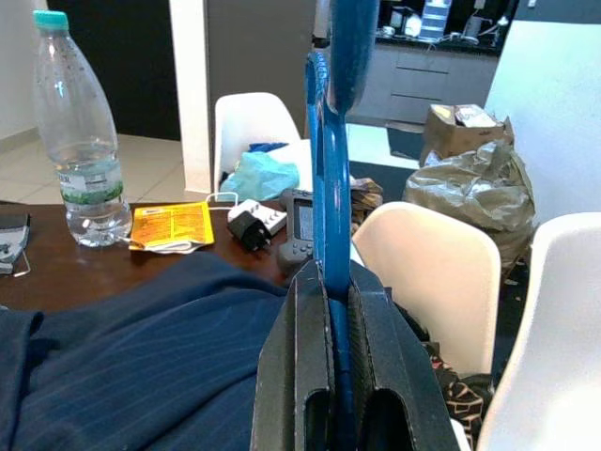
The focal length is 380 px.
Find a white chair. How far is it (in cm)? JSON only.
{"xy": [427, 273], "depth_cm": 64.8}
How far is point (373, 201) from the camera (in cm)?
114.0
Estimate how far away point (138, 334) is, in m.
0.244
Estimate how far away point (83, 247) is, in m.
0.519
